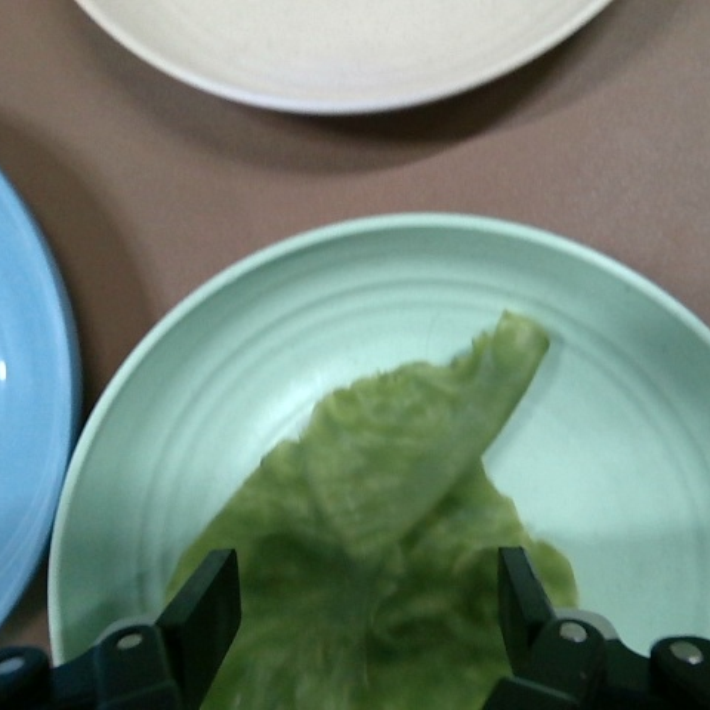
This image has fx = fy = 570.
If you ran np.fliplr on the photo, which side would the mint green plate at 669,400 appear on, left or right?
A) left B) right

A) left

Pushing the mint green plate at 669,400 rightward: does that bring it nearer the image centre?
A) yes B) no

B) no

